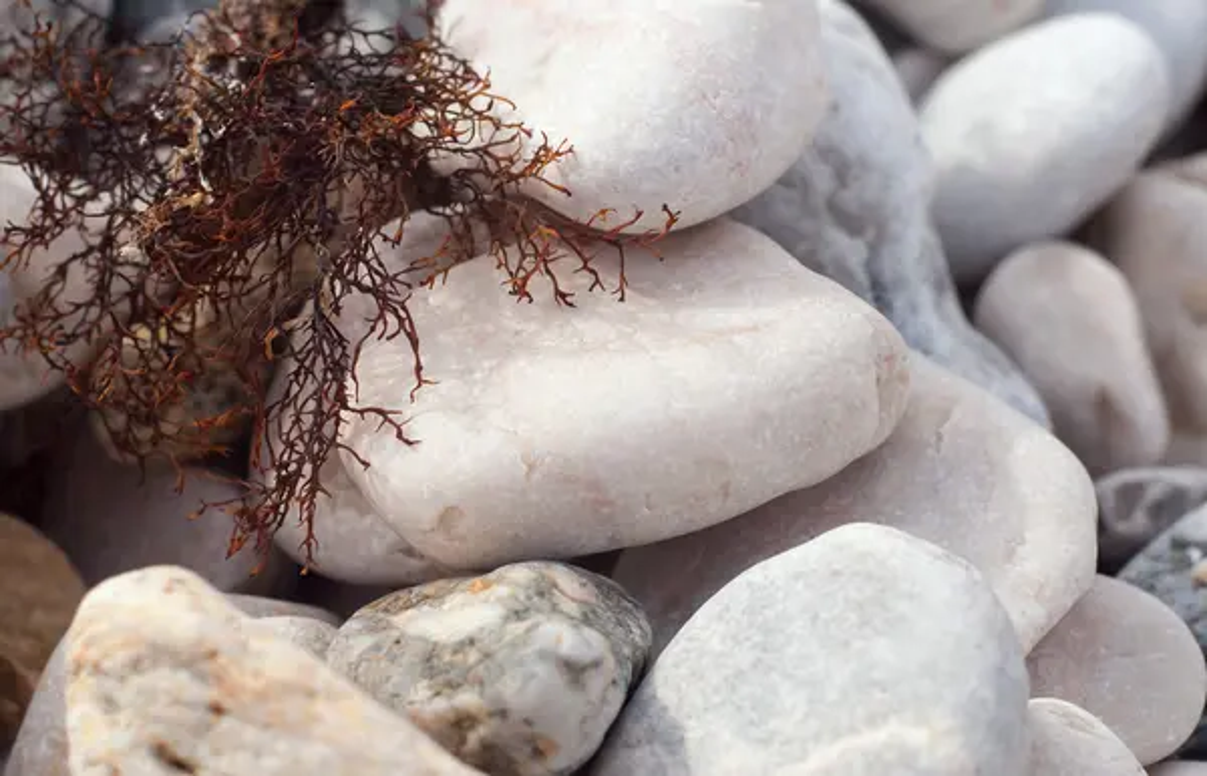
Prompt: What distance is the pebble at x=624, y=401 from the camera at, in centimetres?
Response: 23.4 centimetres

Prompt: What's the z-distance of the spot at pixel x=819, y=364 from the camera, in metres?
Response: 0.239 metres

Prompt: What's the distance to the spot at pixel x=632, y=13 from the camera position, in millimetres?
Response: 260 millimetres

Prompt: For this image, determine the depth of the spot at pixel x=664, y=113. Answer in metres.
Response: 0.247 metres

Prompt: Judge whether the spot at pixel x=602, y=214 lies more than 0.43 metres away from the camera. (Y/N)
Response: N

